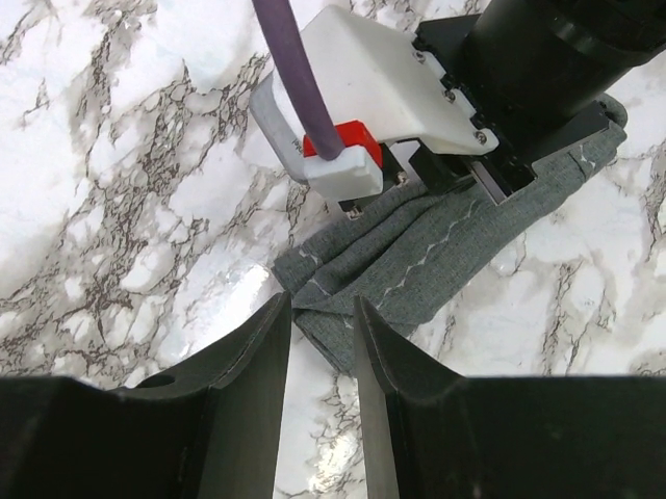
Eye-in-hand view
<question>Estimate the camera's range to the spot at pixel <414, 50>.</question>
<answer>Roughly 6.2 inches.</answer>
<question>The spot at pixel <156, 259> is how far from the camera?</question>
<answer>That's 10.5 inches.</answer>
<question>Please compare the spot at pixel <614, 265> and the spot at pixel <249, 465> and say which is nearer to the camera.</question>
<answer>The spot at pixel <249, 465>.</answer>
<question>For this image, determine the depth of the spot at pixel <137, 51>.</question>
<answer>The spot at pixel <137, 51> sits about 10.7 inches away.</answer>
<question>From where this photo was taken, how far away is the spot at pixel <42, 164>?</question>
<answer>Around 10.3 inches.</answer>
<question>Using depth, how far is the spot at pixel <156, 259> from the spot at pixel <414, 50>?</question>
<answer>8.0 inches</answer>
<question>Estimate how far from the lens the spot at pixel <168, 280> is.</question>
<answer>It's roughly 10.5 inches from the lens.</answer>
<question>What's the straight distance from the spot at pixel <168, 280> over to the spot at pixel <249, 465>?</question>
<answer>Estimated: 8.2 inches.</answer>
